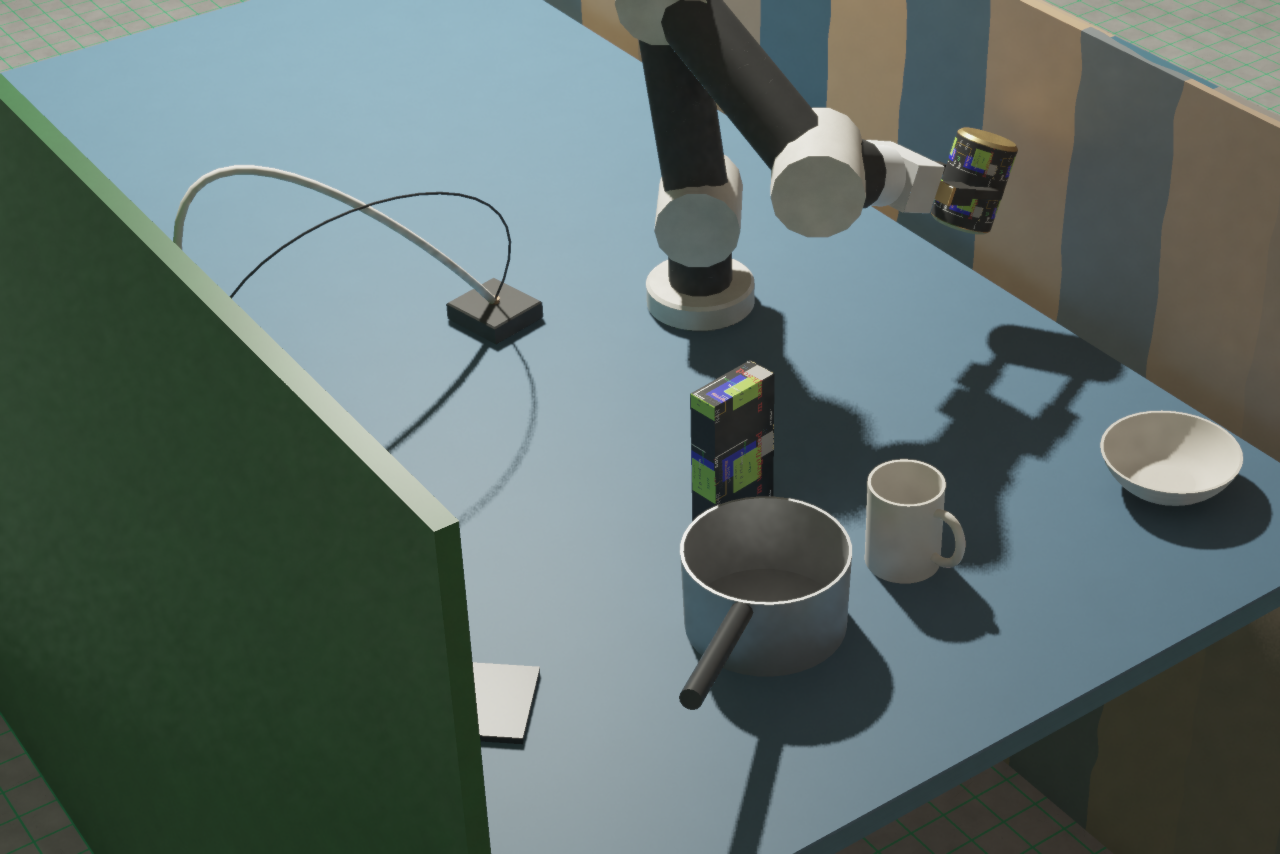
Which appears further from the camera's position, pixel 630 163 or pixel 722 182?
pixel 630 163

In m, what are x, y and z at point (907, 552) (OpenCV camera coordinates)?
(0.274, 0.128, 2.238)

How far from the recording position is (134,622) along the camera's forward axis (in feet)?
7.705

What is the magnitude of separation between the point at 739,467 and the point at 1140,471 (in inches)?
18.10

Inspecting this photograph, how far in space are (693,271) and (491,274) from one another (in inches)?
11.42

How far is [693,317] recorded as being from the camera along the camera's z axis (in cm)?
264.3

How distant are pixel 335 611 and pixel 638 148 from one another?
1420mm

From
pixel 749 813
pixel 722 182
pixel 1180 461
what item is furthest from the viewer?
pixel 722 182

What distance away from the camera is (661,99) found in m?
2.512

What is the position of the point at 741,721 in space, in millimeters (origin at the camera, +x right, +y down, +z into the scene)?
(98, 283, 2102)

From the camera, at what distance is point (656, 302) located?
266.2 cm

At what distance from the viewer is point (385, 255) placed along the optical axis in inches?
111.21

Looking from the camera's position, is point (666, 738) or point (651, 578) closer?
point (666, 738)

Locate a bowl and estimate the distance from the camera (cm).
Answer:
[1171, 457], 241.4 cm

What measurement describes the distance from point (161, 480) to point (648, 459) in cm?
60.9

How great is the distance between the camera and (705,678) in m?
1.977

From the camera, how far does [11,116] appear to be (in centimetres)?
203.7

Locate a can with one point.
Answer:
[976,169]

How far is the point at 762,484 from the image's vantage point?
91.57 inches
